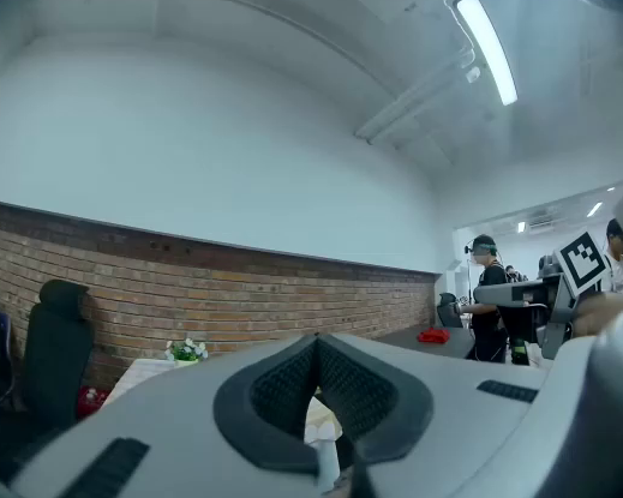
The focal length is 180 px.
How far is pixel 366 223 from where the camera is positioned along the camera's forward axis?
1542mm

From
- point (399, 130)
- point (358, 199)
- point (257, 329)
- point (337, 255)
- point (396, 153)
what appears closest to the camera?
point (257, 329)

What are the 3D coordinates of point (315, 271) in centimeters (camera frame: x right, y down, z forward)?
(2.7, 17.0, 133.5)

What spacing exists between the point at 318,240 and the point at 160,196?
37.91 inches

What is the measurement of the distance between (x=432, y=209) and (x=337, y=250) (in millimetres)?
2304

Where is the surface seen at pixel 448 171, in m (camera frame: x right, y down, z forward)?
(2.442, -1.392, 2.639)

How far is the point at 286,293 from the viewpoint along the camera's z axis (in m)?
1.19

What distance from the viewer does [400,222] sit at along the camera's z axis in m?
1.89

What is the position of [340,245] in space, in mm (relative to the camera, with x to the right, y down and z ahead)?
(213, -27, 1325)

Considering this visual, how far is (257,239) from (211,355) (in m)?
0.72

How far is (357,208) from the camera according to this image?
1503mm

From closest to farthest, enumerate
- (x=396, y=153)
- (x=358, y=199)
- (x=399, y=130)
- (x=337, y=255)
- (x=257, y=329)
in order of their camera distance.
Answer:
(x=257, y=329) → (x=337, y=255) → (x=358, y=199) → (x=399, y=130) → (x=396, y=153)

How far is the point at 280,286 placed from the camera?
3.839ft

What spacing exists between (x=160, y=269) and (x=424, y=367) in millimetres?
1133

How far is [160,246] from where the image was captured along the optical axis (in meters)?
0.82

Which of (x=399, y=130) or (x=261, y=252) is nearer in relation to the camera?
(x=261, y=252)

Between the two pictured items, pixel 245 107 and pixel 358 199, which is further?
pixel 358 199

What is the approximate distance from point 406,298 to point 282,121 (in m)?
2.21

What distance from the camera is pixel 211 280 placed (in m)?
0.95

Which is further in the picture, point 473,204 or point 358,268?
point 473,204

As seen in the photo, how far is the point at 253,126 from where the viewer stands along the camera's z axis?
3.513 ft

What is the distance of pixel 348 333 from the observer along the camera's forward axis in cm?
141.9

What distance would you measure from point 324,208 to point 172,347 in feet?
4.07
